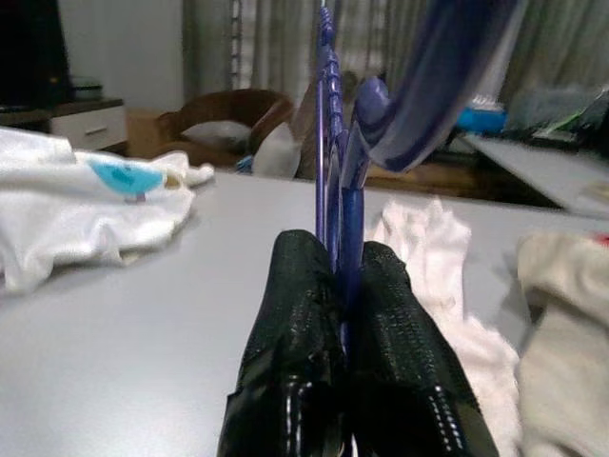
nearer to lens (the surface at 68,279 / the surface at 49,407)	the surface at 49,407
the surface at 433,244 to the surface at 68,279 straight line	15.0 inches
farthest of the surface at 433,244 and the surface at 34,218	the surface at 433,244
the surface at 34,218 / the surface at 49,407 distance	7.8 inches
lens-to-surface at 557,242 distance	15.6 inches
